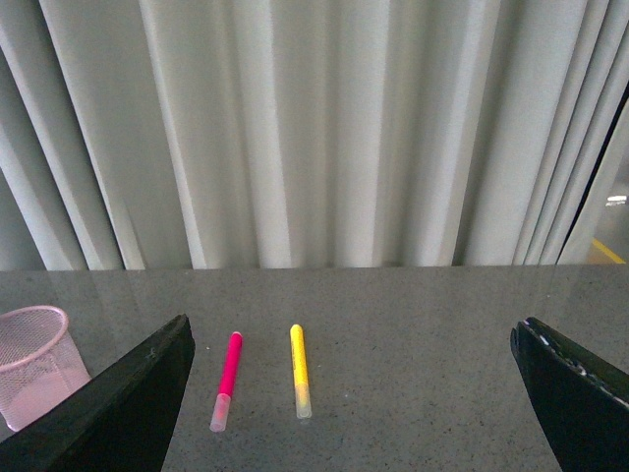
The yellow marker at (300, 371): how far in front of the fingers, along the direction the hand points?
(A) 0.24 m
(B) 0.13 m
A
Check: the yellow marker at (300, 371) lies to the left of the end effector?
(A) No
(B) Yes
B
Should the arm shift up or down, in the image from its camera, to be aimed at the pink pen?
(A) up
(B) down
B
How far must I push the gripper forward so the fingertips line up with the pink pen?
(A) 0.66 m
(B) 0.37 m
(C) 0.21 m
C
Would you say the pink pen is left or right of the gripper?
(A) right
(B) left
B
